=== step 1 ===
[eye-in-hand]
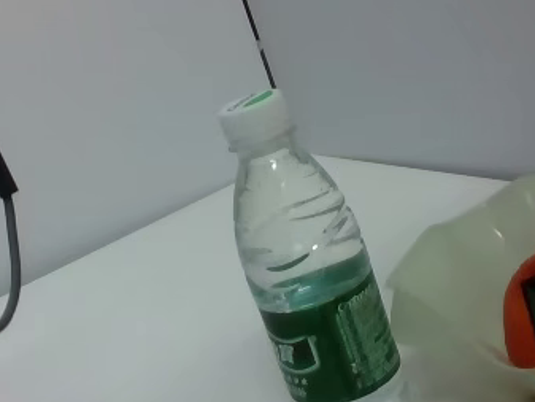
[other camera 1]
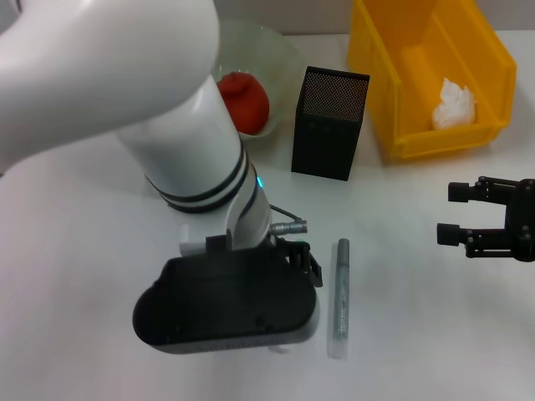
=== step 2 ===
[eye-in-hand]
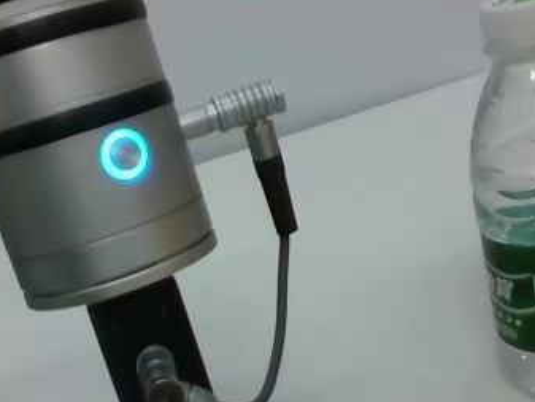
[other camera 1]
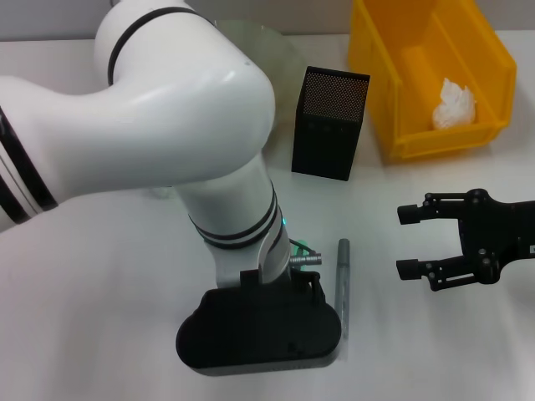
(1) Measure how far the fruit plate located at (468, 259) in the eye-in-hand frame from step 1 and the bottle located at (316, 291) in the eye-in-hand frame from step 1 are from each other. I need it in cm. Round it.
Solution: 14
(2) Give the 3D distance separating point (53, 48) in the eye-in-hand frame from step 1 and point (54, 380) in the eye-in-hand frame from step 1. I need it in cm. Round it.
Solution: 36
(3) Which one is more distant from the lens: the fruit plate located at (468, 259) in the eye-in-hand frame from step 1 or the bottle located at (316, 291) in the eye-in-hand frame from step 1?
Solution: fruit plate
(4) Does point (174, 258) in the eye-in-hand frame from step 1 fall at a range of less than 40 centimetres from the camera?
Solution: nope
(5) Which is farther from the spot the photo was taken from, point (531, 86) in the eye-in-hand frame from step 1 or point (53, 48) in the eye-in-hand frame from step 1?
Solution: point (53, 48) in the eye-in-hand frame from step 1
